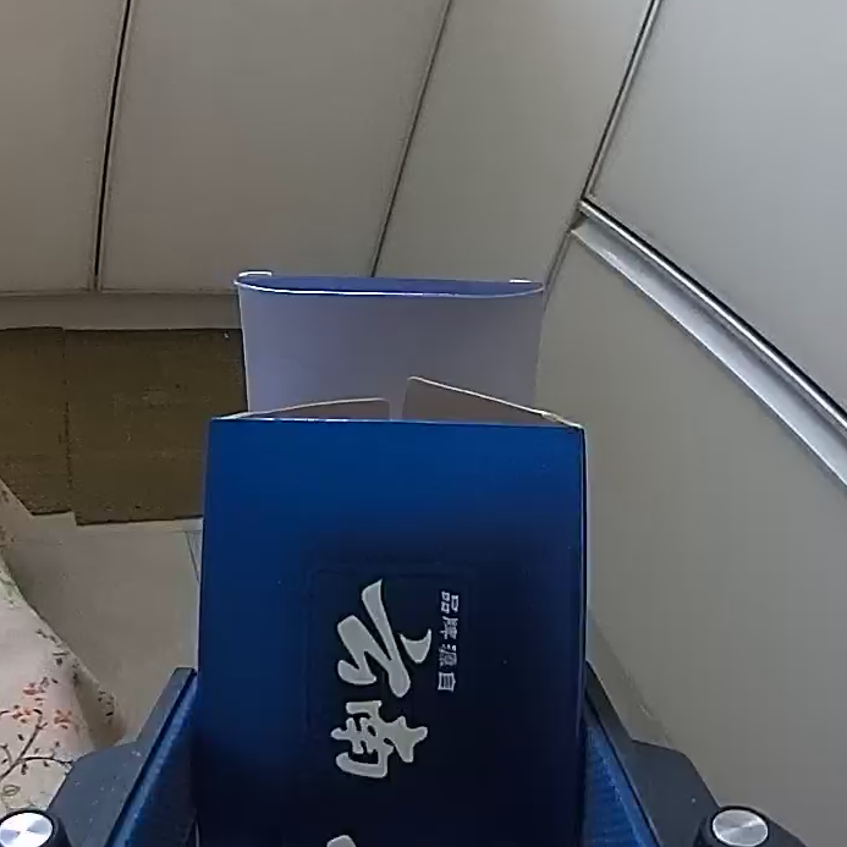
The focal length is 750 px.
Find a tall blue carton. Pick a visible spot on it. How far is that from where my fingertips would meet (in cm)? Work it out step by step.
Where the fingertips would meet: pixel (381, 695), depth ≈ 13.1 cm
Tall blue carton: pixel (394, 576), depth ≈ 10.3 cm
Forward = object depth − fingertip depth = 10.3 − 13.1 = -2.8 cm
Right of the fingertips ≈ 0.2 cm
Down from the fingertips ≈ -2.4 cm
Straight-line distance = √(forward² + right² + down²) = √((-2.8)² + 0.2² + (-2.4)²) = 3.7 cm
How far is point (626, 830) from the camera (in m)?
0.081
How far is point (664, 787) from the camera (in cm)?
8.6
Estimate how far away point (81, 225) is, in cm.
87.5
